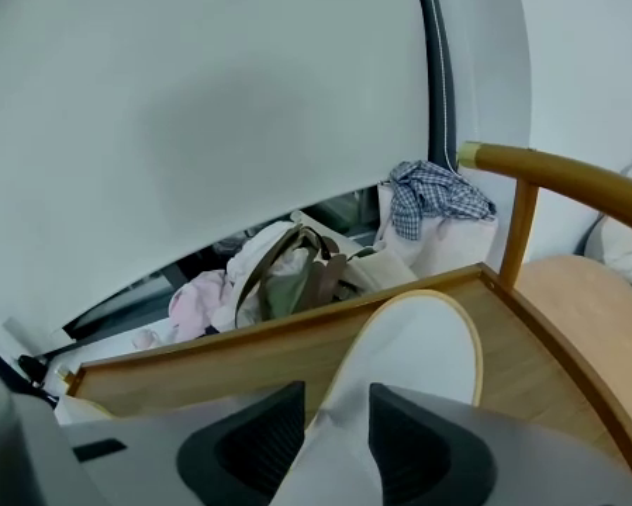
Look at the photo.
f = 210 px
Camera distance of the spot at pixel <487, 108>? No need to be exact. Spell it out.
Answer: thirty-three centimetres
Which one is less deep in the scene, the spot at pixel <237, 221> or the spot at pixel <313, 234>?
Answer: the spot at pixel <313, 234>
Please give distance of the spot at pixel <313, 234> from the spot at pixel <209, 207>. No need to be exact. Spell it out.
Answer: thirty centimetres
From the viewpoint of this shot, is the spot at pixel <230, 183> under 110 centimetres away?
Answer: yes
Would you say the spot at pixel <325, 207> or the spot at pixel <209, 207> is farther from the camera?
Answer: the spot at pixel <325, 207>
